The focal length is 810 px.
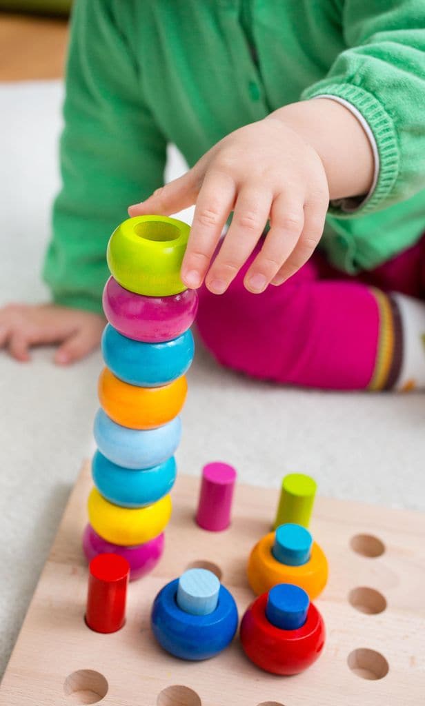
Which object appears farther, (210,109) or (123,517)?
(210,109)

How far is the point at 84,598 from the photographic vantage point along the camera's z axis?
56cm

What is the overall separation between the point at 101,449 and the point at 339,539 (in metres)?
0.21

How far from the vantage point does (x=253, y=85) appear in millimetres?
808

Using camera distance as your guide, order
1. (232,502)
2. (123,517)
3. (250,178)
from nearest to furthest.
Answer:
(250,178) < (123,517) < (232,502)

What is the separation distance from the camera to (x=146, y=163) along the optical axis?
0.95 m

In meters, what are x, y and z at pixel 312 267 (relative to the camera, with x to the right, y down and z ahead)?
(0.12, -0.10, 0.95)

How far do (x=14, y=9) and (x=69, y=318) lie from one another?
1429 millimetres

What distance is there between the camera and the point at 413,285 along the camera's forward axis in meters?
0.99

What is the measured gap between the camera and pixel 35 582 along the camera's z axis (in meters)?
0.61

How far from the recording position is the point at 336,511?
666 mm

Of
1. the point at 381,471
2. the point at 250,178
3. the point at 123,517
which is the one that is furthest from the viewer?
the point at 381,471

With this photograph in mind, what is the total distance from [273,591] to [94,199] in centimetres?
57

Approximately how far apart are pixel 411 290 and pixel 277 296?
21 cm

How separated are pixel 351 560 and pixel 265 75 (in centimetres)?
47

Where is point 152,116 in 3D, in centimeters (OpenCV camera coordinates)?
(-7, -27, 92)

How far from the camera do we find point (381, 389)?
90 cm

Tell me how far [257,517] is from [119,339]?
0.75 ft

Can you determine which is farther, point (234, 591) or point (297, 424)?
point (297, 424)

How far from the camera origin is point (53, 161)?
4.48 ft

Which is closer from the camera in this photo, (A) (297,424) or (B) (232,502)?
(B) (232,502)

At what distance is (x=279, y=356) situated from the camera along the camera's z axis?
874 mm

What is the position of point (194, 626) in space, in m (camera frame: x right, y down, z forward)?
(-0.01, 0.17, 0.51)
